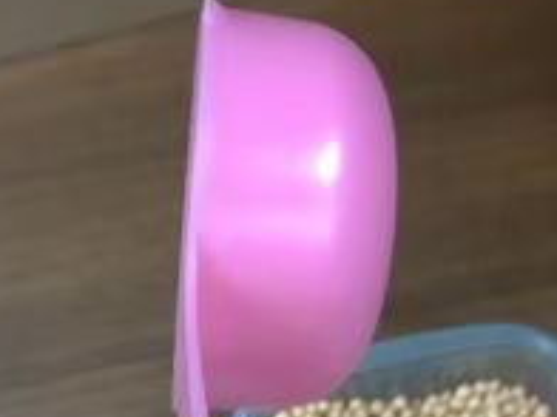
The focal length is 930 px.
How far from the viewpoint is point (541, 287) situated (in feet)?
1.585

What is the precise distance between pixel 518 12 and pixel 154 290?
0.917 ft

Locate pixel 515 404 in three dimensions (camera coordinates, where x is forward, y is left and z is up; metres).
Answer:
(0.414, -0.106, -0.089)

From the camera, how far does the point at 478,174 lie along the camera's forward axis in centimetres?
52.3

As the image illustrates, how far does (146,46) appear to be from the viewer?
602mm

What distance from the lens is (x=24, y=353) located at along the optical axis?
49.5cm

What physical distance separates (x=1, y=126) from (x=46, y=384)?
0.602 feet

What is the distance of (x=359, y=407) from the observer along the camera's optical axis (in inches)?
15.93

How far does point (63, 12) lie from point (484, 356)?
1.148 ft

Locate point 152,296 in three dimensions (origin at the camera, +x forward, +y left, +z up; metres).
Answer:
(0.504, 0.070, -0.049)

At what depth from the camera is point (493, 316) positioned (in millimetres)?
477

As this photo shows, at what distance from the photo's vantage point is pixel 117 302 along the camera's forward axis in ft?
1.655

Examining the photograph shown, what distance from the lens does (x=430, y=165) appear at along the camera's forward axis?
530mm

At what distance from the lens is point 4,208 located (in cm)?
54.7

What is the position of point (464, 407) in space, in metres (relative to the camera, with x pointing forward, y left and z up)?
(0.415, -0.084, -0.090)
